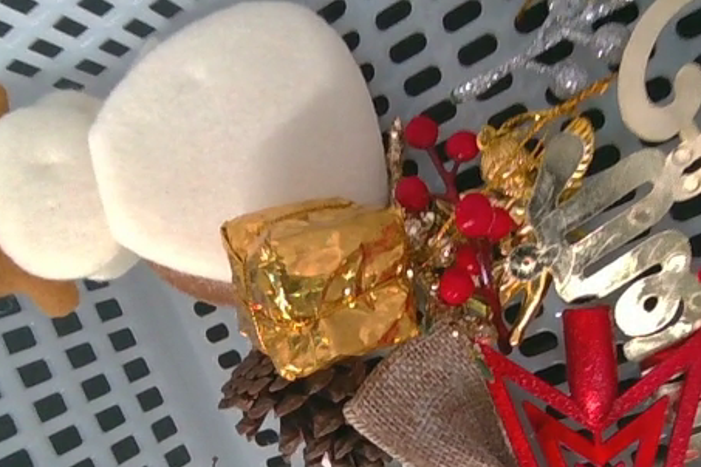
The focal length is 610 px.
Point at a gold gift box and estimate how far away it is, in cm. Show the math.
Pixel: (321, 285)
Edges: (238, 304), (411, 267)
Apparent size = √((411 − 238)² + (304 − 267)²) = 177 px
Actual size ≈ 4.1 cm
Depth = focal length × actual size ÷ apparent size = 610 × 4.1 ÷ 177 = 14.1 cm
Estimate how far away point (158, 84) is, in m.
0.160
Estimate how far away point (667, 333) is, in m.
0.150
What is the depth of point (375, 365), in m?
0.165
